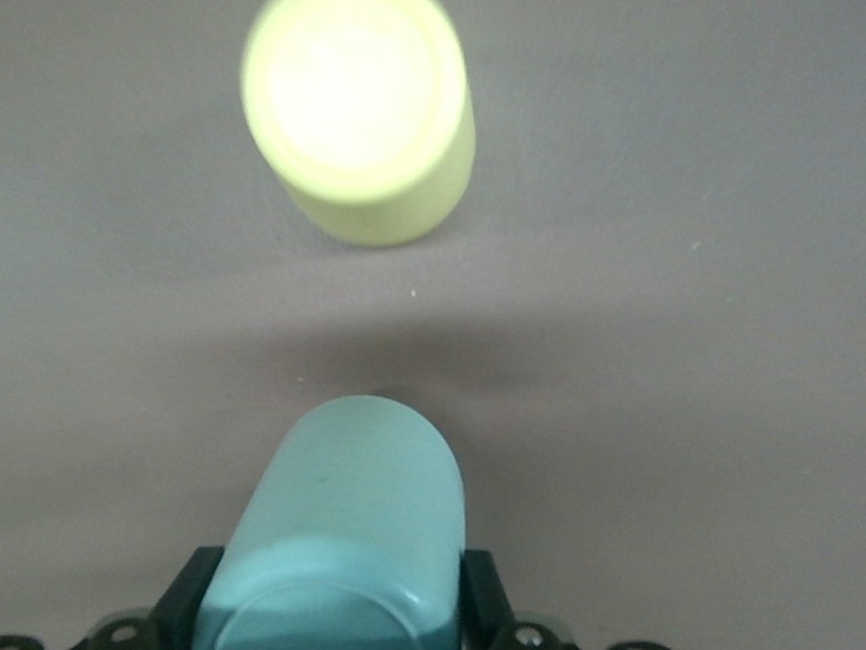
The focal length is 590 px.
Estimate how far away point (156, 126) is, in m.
0.226
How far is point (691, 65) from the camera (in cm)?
21.2
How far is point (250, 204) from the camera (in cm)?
23.0
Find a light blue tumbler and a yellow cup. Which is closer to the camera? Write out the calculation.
Light blue tumbler: pixel (327, 626), depth ≈ 11.7 cm
Yellow cup: pixel (354, 83), depth ≈ 14.2 cm
Compare the depths: 11.7 < 14.2
Closer to the camera: light blue tumbler
